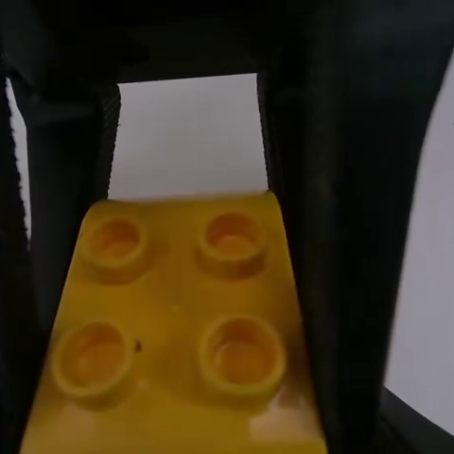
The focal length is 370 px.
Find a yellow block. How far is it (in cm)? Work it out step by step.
Pixel: (177, 355)
Edge pixels: (55, 323), (301, 323)
Size in pixels = 301 - 55 = 246 px
True size ≈ 3.4 cm
Distance from the camera = focal length · true size / size in pixels = 370 · 3.4 / 246 = 5.1 cm
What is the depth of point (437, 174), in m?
0.152
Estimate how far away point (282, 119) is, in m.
0.078
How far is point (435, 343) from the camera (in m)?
0.107
